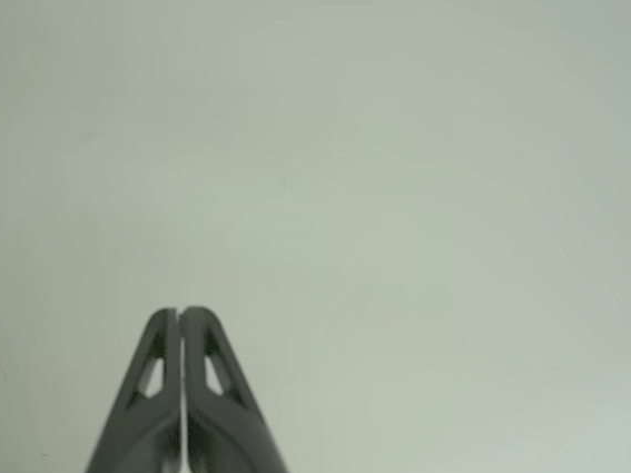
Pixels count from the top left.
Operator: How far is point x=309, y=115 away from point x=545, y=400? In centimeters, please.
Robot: 60.0 cm
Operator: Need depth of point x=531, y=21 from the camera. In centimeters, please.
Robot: 67.6 cm
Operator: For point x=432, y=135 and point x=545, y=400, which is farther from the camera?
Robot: point x=545, y=400
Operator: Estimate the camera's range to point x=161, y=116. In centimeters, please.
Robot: 63.1 cm
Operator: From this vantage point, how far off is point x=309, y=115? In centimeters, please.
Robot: 67.1 cm
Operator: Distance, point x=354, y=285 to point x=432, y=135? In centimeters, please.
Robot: 21.8 cm
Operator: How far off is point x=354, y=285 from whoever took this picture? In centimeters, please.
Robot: 78.7 cm
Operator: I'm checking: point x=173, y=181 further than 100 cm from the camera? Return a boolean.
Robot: false
